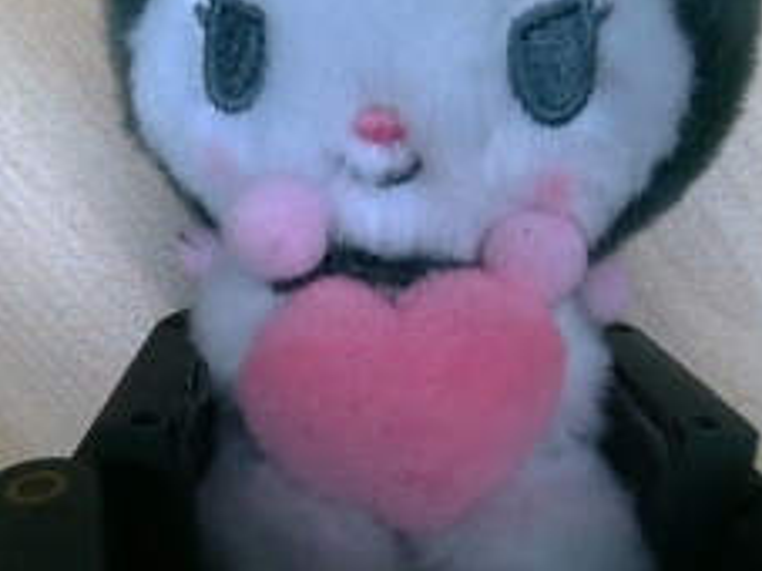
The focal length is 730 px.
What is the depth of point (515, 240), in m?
0.07
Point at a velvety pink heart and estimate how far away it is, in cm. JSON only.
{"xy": [397, 391], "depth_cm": 6.5}
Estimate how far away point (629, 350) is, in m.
0.09
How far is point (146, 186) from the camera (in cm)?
12.3
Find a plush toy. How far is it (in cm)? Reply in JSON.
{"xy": [434, 105], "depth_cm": 6.5}
